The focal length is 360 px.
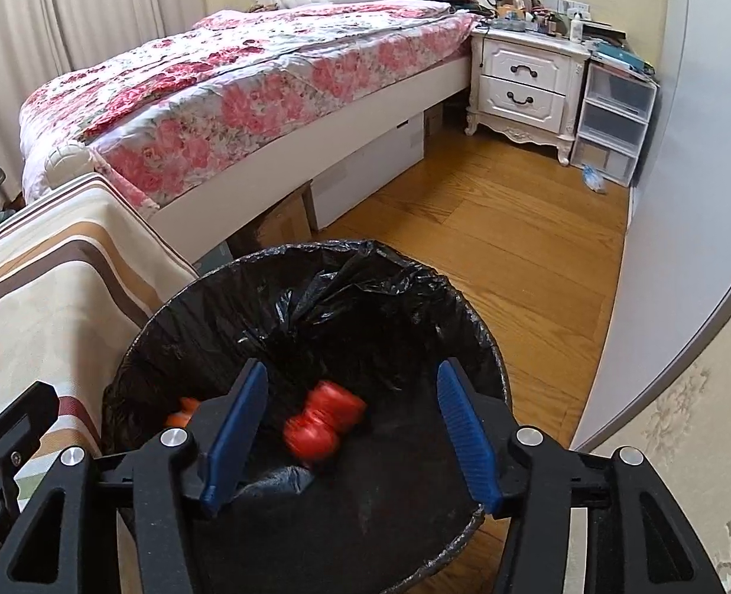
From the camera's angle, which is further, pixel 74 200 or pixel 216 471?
pixel 74 200

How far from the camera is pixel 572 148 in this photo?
4.457 ft

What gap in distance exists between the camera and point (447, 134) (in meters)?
1.630

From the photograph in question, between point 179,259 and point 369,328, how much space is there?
27.6 centimetres

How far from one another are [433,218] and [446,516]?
3.645 feet

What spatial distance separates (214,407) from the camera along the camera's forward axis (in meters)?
0.090

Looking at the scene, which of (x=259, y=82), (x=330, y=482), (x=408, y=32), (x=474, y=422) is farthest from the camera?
(x=408, y=32)

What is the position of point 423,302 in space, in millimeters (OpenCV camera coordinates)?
(42, 4, 265)

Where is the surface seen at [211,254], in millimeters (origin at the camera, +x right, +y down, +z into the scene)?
(-373, -100, 822)

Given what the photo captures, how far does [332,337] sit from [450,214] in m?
1.018

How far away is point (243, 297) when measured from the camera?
29.3 cm

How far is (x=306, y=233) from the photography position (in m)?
1.126

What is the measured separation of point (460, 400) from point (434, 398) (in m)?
0.182

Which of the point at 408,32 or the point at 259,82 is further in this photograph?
the point at 408,32

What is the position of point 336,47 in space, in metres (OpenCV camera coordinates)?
(-0.073, -0.665, 0.808)

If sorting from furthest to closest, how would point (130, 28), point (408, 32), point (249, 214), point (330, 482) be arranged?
point (130, 28), point (408, 32), point (249, 214), point (330, 482)

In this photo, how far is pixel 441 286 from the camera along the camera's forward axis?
0.834ft

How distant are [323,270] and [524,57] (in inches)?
59.09

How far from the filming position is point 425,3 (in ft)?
3.774

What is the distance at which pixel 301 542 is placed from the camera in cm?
20.3

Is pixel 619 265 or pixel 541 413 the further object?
pixel 619 265

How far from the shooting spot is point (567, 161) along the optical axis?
139.1 cm

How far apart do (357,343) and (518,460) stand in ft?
0.757
